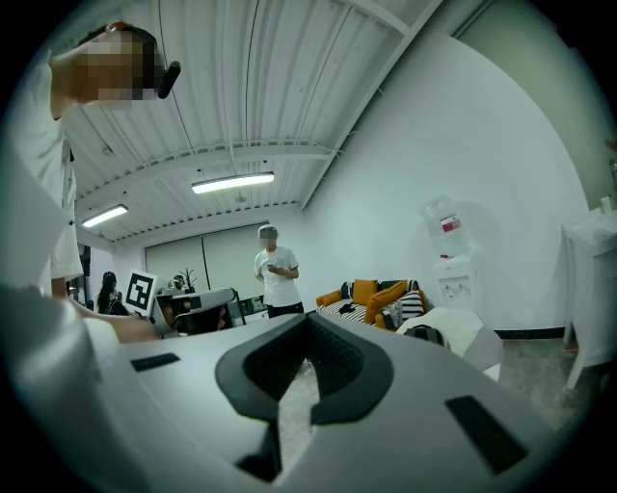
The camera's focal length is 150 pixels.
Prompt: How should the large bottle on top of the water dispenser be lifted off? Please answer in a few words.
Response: Carefully, with both hands

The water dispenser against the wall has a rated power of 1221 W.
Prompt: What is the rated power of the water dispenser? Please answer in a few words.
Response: 1221 W

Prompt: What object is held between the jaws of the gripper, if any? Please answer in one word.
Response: Nothing

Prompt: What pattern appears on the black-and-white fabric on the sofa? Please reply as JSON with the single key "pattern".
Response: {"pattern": "stripes"}

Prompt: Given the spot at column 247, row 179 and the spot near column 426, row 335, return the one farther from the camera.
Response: Seen from the camera, of the spot at column 247, row 179 and the spot near column 426, row 335 the further one is the spot at column 247, row 179.

